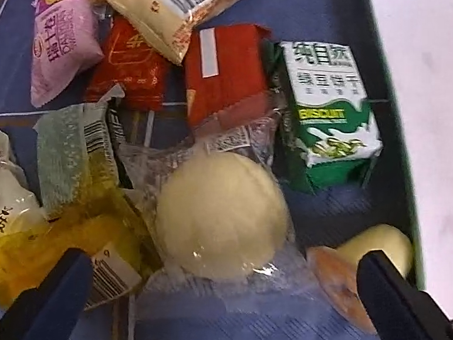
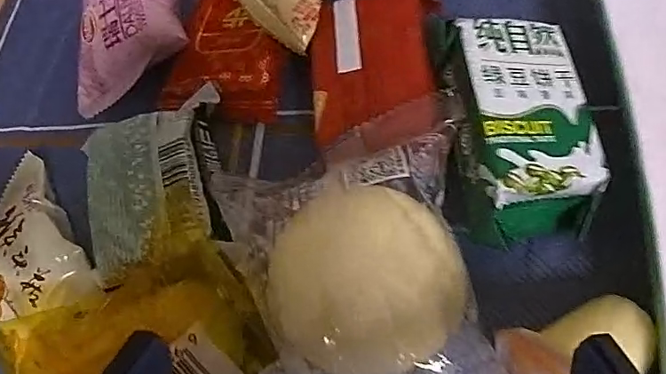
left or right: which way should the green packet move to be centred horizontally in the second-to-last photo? left
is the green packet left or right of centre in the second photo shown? right
